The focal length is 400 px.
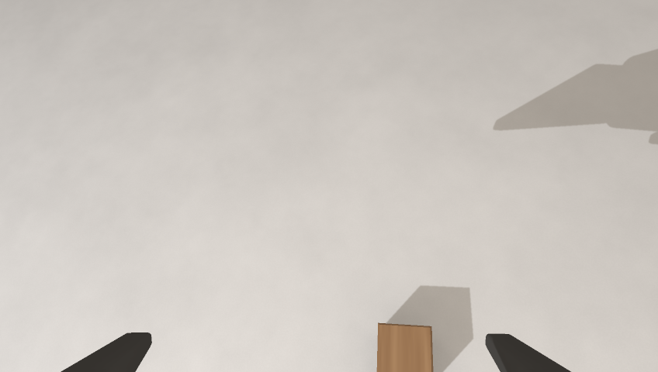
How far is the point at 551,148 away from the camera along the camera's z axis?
0.965 feet

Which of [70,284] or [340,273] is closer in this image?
[340,273]

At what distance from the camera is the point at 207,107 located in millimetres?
359

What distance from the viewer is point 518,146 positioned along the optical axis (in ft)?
0.98

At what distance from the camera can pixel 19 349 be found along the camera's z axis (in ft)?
0.92

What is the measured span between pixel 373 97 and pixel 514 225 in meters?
0.15

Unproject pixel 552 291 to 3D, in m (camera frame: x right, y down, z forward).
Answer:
(0.138, 0.065, 0.250)

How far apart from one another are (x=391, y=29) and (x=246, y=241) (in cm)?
23.1

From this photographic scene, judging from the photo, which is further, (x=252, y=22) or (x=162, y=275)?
(x=252, y=22)

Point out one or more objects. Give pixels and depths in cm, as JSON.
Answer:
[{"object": "cube", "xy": [404, 348], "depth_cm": 21.9}]

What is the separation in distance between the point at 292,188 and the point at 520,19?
9.84 inches

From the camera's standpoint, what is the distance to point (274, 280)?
27.8 centimetres

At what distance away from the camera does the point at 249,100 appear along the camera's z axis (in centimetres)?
35.6

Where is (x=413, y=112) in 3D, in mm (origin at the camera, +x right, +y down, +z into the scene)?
(68, -59, 326)

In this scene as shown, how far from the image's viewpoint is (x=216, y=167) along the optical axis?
0.33 meters

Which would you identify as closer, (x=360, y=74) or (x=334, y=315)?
(x=334, y=315)

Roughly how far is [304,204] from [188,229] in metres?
0.09

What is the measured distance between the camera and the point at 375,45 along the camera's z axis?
0.36 metres
